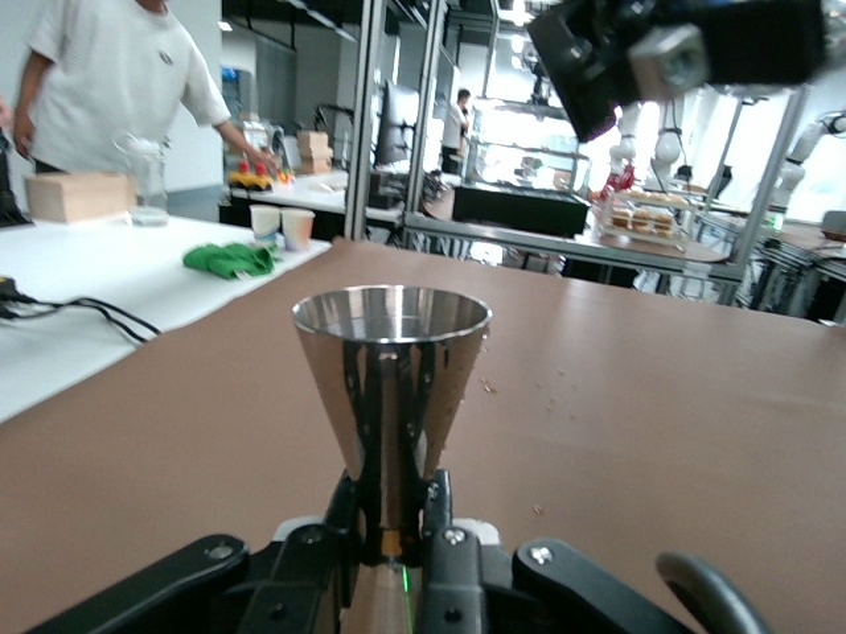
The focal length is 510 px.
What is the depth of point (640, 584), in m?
0.371
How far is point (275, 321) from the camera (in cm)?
75.1
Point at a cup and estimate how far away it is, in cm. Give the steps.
Location: (298, 221)
Edge pixels: (297, 209), (297, 250)
Size in the image = 250 - 209 = 41 px
Actual size ~ 9.3 cm
Depth = focal length * actual size / size in the image = 510 * 9.3 / 41 = 115.7 cm
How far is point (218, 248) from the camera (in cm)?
99.6
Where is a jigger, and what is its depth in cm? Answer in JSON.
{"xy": [391, 350], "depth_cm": 10.5}
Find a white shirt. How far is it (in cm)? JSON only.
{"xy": [127, 60], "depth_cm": 154.2}
